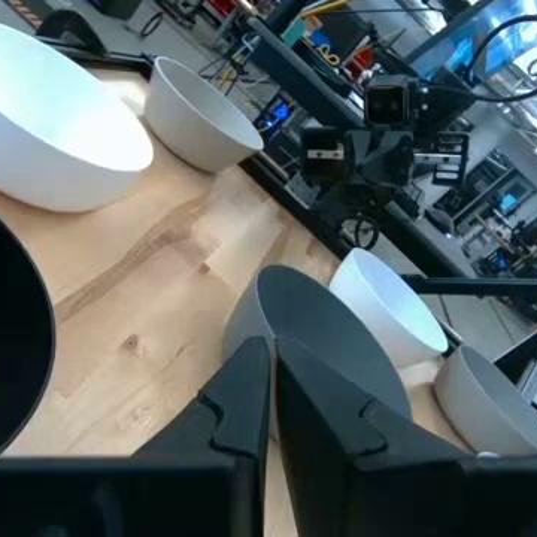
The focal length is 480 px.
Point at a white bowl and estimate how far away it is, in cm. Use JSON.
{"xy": [194, 136], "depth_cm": 51.9}
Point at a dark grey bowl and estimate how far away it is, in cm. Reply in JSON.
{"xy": [287, 306], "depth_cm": 36.4}
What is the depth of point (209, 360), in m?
0.326
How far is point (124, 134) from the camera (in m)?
0.408
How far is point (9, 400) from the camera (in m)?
0.191
